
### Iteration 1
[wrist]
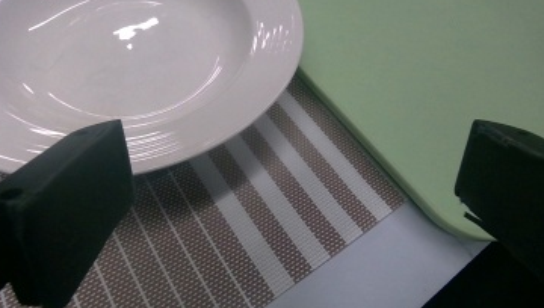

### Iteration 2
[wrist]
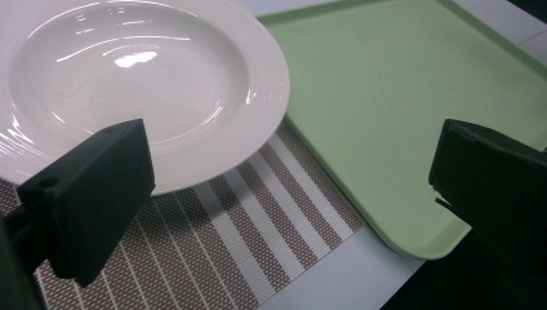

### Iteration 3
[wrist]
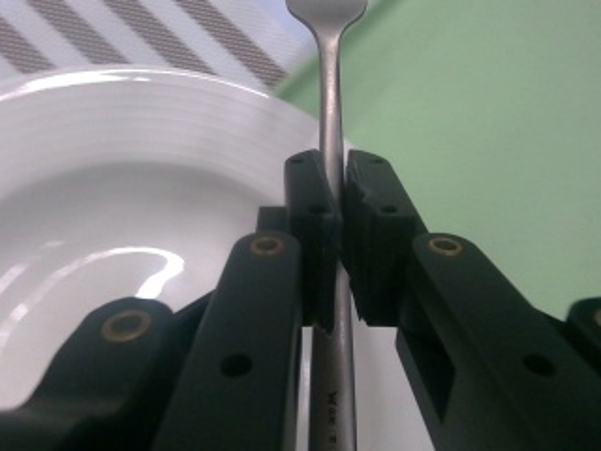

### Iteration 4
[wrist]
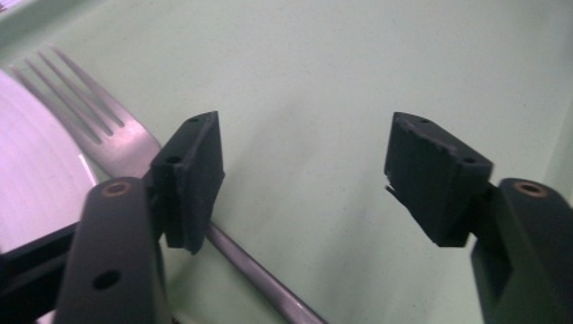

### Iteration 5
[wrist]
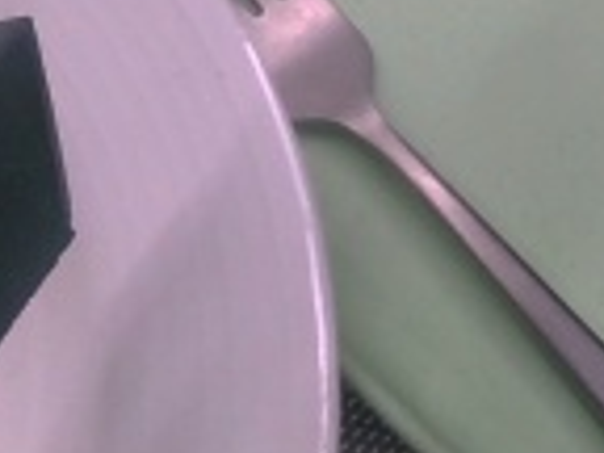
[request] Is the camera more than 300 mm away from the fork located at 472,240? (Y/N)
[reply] N
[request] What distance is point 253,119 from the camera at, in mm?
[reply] roughly 129 mm
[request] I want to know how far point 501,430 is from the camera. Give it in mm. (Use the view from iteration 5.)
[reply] roughly 147 mm
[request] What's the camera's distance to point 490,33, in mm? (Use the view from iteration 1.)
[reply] roughly 260 mm
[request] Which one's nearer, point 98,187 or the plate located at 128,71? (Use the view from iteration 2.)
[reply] point 98,187
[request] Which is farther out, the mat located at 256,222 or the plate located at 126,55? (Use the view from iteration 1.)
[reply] the plate
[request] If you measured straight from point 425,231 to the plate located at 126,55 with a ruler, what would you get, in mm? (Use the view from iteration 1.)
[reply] roughly 212 mm
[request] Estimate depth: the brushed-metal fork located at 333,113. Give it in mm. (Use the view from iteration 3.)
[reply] roughly 115 mm
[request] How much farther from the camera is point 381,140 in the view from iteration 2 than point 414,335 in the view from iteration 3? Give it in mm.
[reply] 168 mm
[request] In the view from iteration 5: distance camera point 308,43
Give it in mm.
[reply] roughly 165 mm
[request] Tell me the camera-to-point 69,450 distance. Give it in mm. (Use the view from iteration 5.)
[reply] roughly 132 mm
